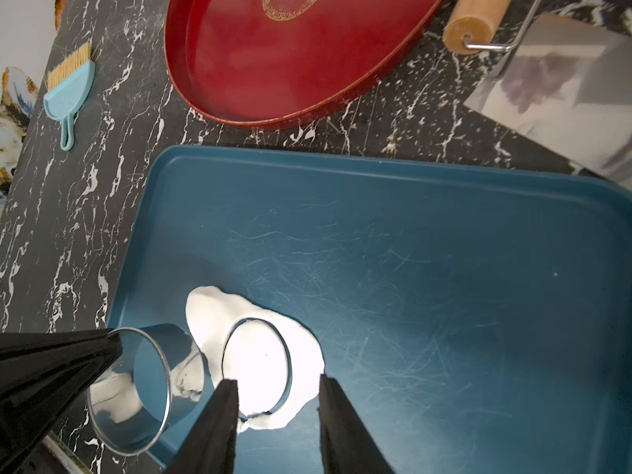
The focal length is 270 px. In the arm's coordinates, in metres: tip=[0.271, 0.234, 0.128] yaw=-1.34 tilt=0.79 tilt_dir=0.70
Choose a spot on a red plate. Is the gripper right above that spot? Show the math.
Red plate: pixel (281, 61)
Going straight down, the gripper lands at: (341, 349)
Error right in the image: about -0.048 m
Error up in the image: about 0.246 m
Image right, in the arm's axes = (cos(yaw), sin(yaw)) = (cos(-1.34), sin(-1.34)) = (0.229, -0.973)
Image up, in the arm's axes = (-sin(yaw), cos(yaw)) = (0.973, 0.229)
Move = error right * image right + error up * image up = -0.048 * (0.229, -0.973) + 0.246 * (0.973, 0.229) = (0.228, 0.103) m
Target = tip + move = (0.271, 0.234) + (0.228, 0.103) = (0.499, 0.337) m
Length of the move = sqrt(0.228^2 + 0.103^2) = 0.250 m
Lined up (within 0.02 m)? 0.250 >= 0.02, so no
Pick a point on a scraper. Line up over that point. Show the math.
Scraper: pixel (584, 89)
Going straight down, the gripper lands at: (341, 349)
Error right in the image: about 0.153 m
Error up in the image: about 0.149 m
Image right, in the arm's axes = (cos(yaw), sin(yaw)) = (cos(-1.34), sin(-1.34)) = (0.229, -0.973)
Image up, in the arm's axes = (-sin(yaw), cos(yaw)) = (0.973, 0.229)
Move = error right * image right + error up * image up = 0.153 * (0.229, -0.973) + 0.149 * (0.973, 0.229) = (0.180, -0.115) m
Target = tip + move = (0.271, 0.234) + (0.180, -0.115) = (0.451, 0.119) m
Length of the move = sqrt(0.180^2 + (-0.115)^2) = 0.214 m
Already lined up (within 0.02 m)? 0.214 >= 0.02, so no
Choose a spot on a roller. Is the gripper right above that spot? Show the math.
Roller: pixel (475, 24)
Going straight down, the gripper lands at: (341, 349)
Error right in the image: about 0.100 m
Error up in the image: about 0.192 m
Image right, in the arm's axes = (cos(yaw), sin(yaw)) = (cos(-1.34), sin(-1.34)) = (0.229, -0.973)
Image up, in the arm's axes = (-sin(yaw), cos(yaw)) = (0.973, 0.229)
Move = error right * image right + error up * image up = 0.100 * (0.229, -0.973) + 0.192 * (0.973, 0.229) = (0.210, -0.053) m
Target = tip + move = (0.271, 0.234) + (0.210, -0.053) = (0.481, 0.181) m
Length of the move = sqrt(0.210^2 + (-0.053)^2) = 0.217 m
Lined up (within 0.02 m)? 0.217 >= 0.02, so no
